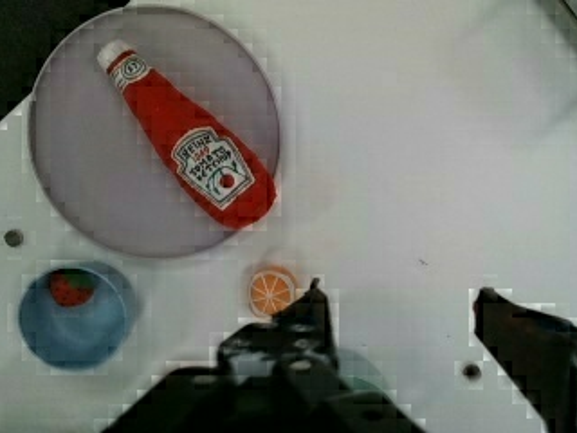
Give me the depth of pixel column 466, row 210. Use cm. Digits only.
57.7

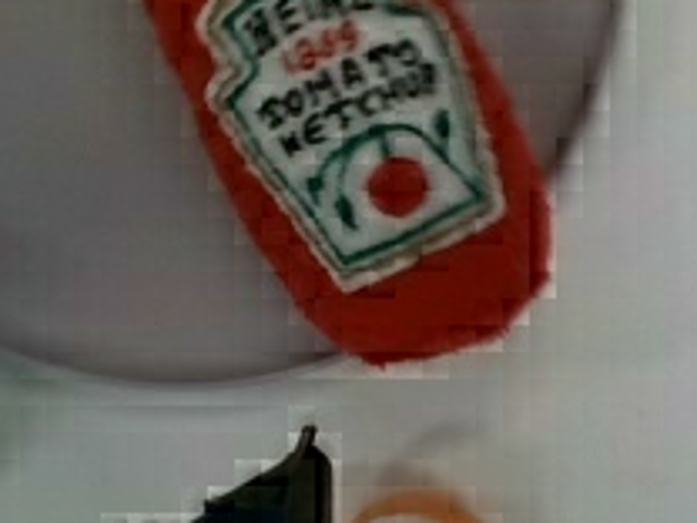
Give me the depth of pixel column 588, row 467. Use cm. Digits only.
27.9

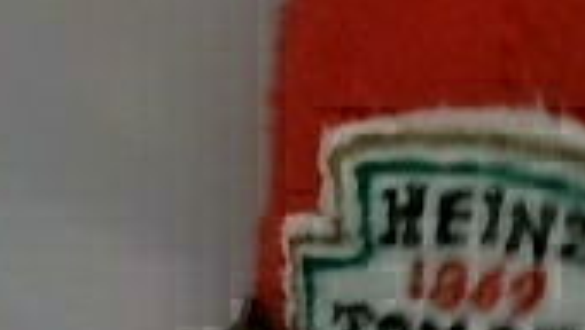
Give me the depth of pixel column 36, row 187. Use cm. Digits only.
18.4

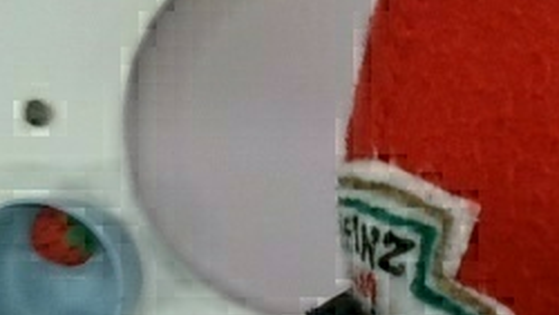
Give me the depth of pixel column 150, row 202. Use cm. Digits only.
46.4

